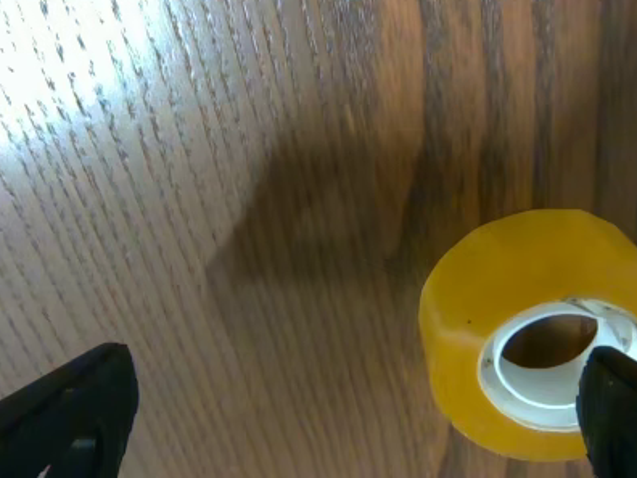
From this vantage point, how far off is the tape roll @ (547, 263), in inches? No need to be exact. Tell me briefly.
About 4 in.

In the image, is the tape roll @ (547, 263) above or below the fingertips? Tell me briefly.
In the image, the tape roll @ (547, 263) is above the fingertips.

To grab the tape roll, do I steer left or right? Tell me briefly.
Right for the tape roll.

